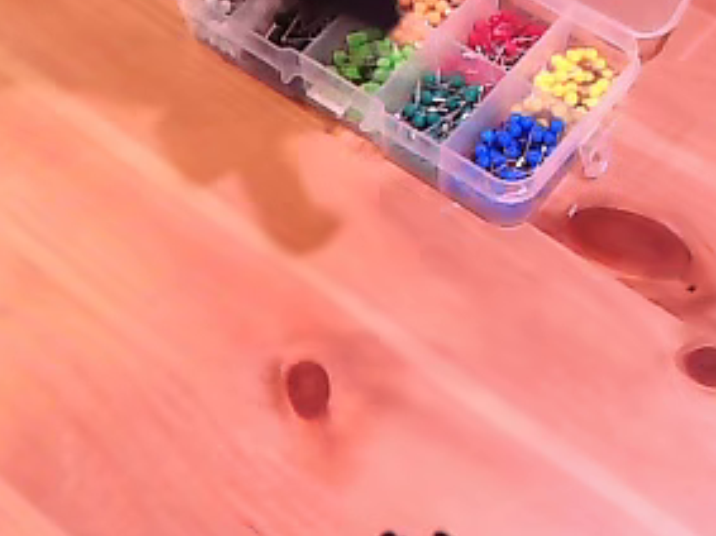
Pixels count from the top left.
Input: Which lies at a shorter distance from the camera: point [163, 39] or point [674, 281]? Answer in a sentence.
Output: Looking at point [163, 39] and point [674, 281], what sits nearer the lens is point [674, 281].
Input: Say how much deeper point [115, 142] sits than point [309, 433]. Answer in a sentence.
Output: Relative to point [309, 433], point [115, 142] is further back by 5.0 cm.
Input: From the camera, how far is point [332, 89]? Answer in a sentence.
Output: The distance between the lens and point [332, 89] is 32.0 cm.
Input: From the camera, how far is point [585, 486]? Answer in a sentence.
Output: The distance between the lens and point [585, 486] is 27.0 cm.
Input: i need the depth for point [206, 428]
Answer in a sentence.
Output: The distance from the camera to point [206, 428] is 28.4 cm.
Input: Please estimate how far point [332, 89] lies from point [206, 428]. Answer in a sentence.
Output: From point [332, 89] to point [206, 428] it is 10.1 cm.
